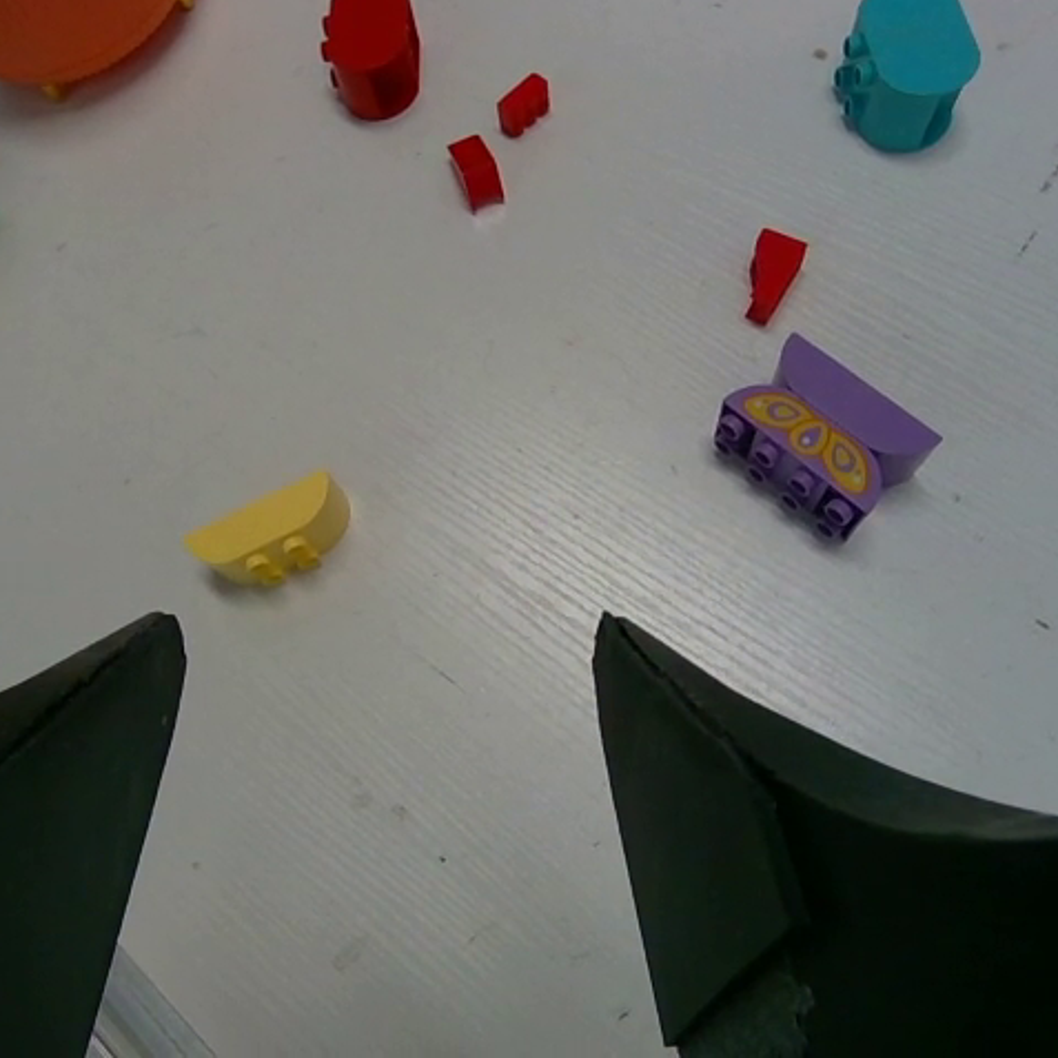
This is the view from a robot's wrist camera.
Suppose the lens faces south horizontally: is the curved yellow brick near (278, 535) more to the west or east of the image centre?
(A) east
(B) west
A
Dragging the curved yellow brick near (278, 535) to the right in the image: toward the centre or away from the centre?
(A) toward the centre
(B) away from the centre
A
